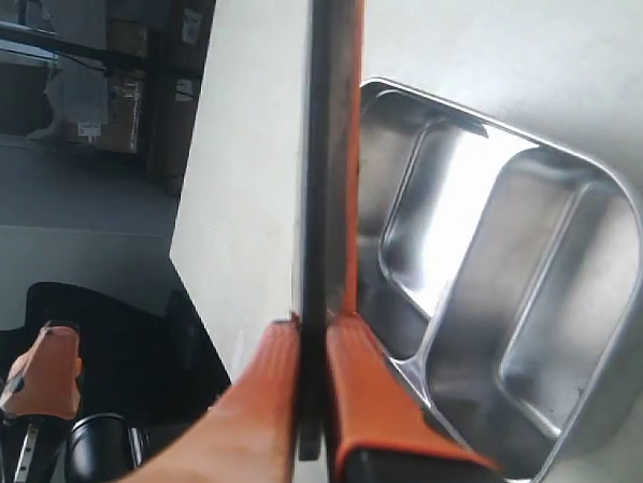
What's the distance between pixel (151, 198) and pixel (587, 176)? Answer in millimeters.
~1956 mm
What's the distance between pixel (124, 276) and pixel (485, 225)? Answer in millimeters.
~1582 mm
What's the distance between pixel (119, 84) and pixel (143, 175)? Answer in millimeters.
~476 mm
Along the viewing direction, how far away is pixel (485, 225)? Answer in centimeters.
~26.1 cm
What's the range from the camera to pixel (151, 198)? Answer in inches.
~80.3 in
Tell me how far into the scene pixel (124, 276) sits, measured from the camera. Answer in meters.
~1.674 m
